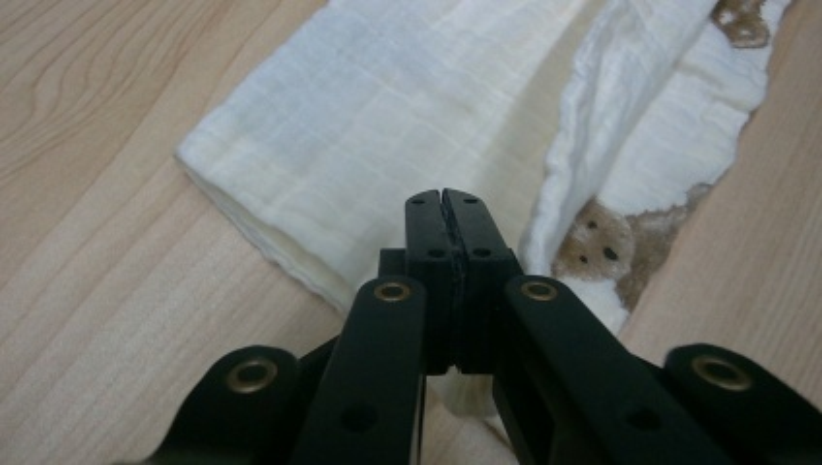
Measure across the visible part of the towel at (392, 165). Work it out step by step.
Physical size ≈ 18.8 cm
Opposite edges: (183, 165), (727, 165)
Apparent size = 727 - 183 = 544 px
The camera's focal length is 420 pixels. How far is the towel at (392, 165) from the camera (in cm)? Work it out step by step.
Depth = focal length × physical size / apparent size = 420 × 18.8 / 544 = 14.5 cm
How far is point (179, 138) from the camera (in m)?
0.137
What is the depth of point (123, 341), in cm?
11.6
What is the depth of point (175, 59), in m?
0.147
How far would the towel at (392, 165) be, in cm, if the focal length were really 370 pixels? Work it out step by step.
Depth = focal length × physical size / apparent size = 370 × 18.8 / 544 = 12.8 cm
